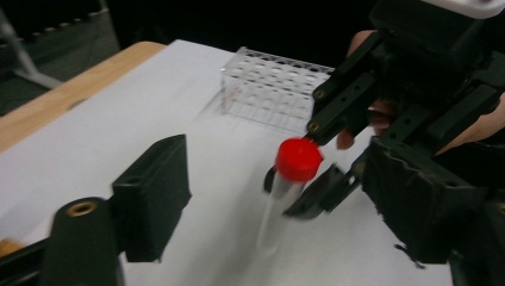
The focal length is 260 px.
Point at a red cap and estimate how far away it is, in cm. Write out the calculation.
Pixel: (299, 159)
Edges: (279, 151), (317, 168)
Size in pixels = √((317 - 279)² + (168 - 151)²) = 42 px
Actual size ≈ 1.9 cm
Distance = focal length · actual size / size in pixels = 260 · 1.9 / 42 = 11.8 cm
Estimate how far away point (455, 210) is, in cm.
6.4
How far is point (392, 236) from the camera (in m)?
0.265
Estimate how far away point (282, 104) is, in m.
0.378
